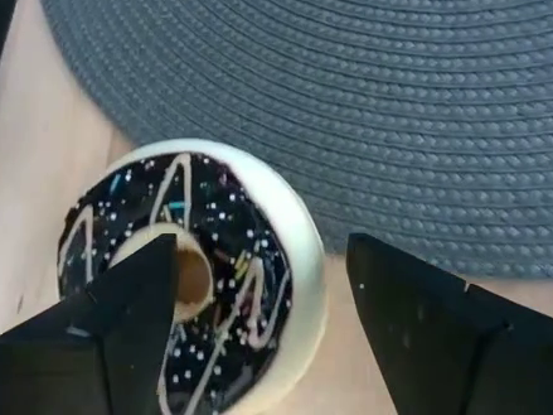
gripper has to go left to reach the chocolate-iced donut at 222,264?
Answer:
Yes
